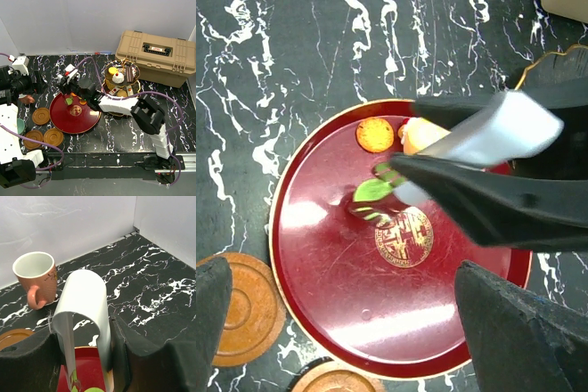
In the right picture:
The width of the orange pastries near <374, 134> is 5 cm.
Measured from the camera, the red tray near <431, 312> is 43 cm away.
